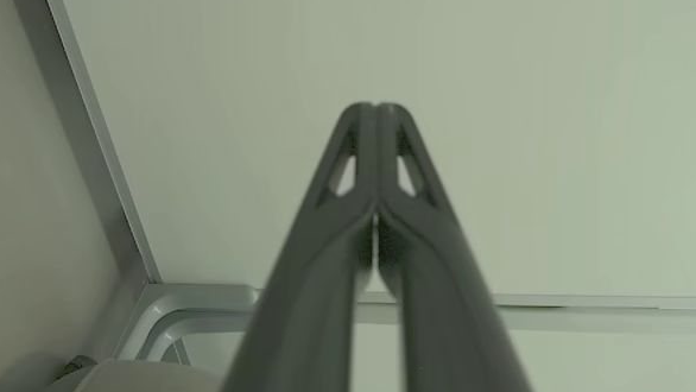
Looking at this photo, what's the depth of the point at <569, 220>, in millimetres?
Approx. 786mm

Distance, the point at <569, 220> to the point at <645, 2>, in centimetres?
Approx. 32.0cm

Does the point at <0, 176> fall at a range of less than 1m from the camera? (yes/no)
Yes

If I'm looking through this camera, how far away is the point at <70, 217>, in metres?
Approx. 0.801m

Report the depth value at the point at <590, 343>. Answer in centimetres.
Approx. 87.1cm

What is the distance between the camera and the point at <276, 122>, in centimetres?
Approx. 72.4cm

